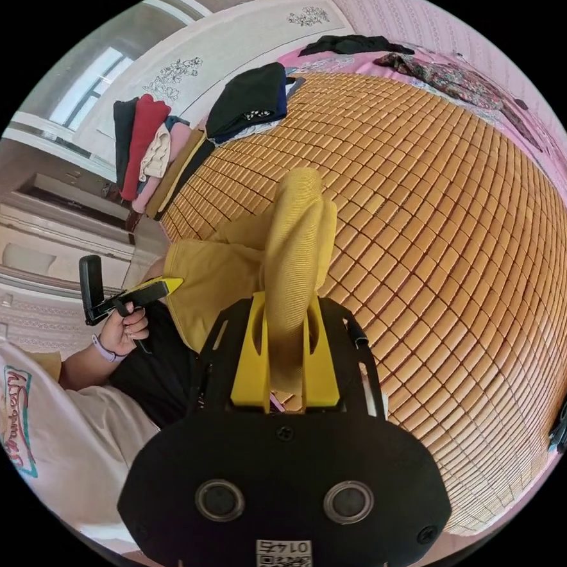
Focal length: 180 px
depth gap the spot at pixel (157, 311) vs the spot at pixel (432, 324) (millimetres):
153
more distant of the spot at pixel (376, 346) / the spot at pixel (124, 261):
spot at pixel (124, 261)
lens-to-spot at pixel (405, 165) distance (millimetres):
225
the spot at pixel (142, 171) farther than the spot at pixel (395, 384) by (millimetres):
194
